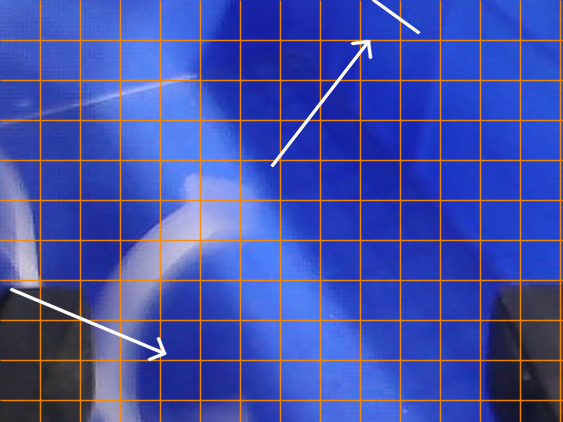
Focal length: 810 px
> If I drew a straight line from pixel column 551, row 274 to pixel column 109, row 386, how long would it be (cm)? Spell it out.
Twenty centimetres
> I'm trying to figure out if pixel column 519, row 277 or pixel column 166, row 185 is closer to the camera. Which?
Pixel column 519, row 277
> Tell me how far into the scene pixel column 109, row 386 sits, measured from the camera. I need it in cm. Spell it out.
Thirty-six centimetres
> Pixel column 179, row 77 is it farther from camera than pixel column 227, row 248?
Yes
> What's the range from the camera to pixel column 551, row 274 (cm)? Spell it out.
Thirty-seven centimetres
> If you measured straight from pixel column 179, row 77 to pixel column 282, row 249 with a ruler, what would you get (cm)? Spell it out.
Fourteen centimetres
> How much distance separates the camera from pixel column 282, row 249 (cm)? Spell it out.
Forty-two centimetres
